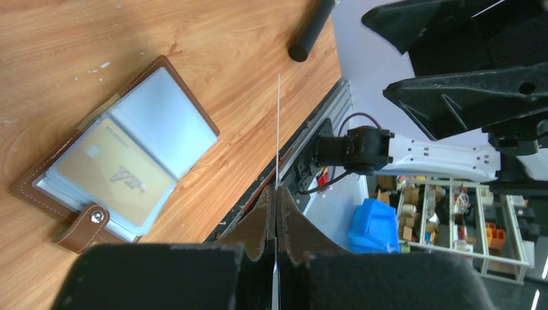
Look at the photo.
Query: With the gripper opened to 0.038 m, will the gold-tan card fit between the fingers? Reply YES or NO.
Result: NO
Query: What size is the gold-tan card along its longest edge in m?
Result: 0.08
